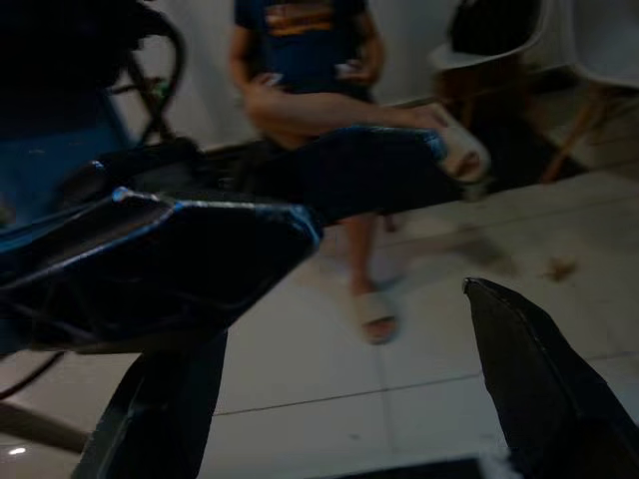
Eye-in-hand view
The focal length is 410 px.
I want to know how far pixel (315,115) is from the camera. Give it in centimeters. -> 99.7
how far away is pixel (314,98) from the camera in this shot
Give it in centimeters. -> 100.4
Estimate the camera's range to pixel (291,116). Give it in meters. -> 0.997
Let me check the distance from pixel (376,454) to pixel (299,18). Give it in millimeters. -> 1182
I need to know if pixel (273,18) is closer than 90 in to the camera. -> Yes
